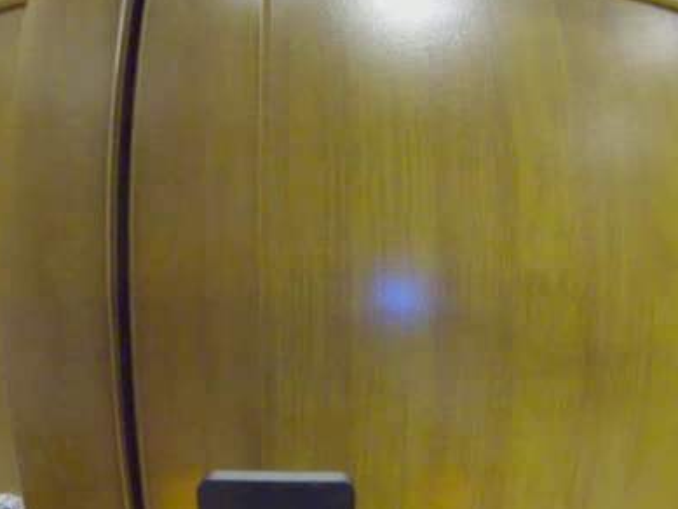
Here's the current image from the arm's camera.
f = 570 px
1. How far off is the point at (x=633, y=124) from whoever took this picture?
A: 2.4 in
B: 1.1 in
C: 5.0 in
C
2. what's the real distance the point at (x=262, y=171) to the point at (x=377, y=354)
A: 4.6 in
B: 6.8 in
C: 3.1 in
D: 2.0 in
D
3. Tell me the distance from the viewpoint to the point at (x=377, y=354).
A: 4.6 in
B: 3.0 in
A
